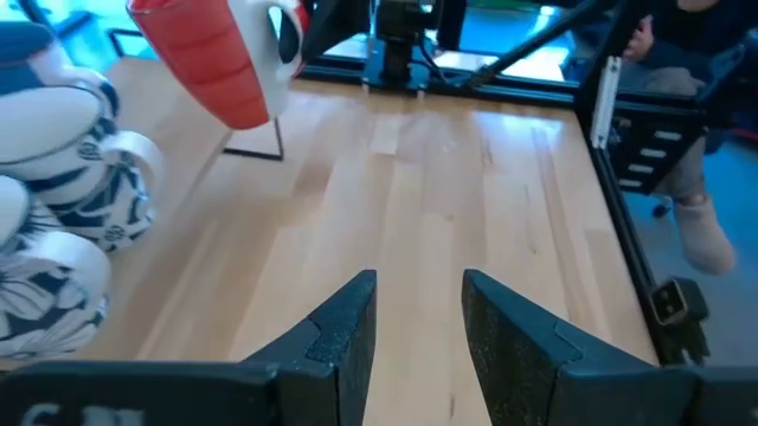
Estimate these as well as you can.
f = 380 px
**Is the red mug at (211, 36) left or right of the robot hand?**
Left!

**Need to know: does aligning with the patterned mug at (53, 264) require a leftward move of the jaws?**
Yes

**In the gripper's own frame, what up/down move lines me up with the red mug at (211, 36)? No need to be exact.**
The up/down move of the end effector in its own frame that lines it up with the red mug at (211, 36) is 8 centimetres up.

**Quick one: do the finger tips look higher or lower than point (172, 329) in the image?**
The finger tips are higher in the image.

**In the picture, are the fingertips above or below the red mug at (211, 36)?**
In the picture, the fingertips are below the red mug at (211, 36).

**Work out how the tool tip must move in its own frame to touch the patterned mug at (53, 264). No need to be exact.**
It's 19 centimetres to the left, 4 centimetres down and 9 centimetres forward in the gripper's frame.

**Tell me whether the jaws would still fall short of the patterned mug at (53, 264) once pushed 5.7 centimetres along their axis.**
Yes

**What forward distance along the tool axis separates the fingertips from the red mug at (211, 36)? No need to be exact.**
Estimated 19 centimetres.

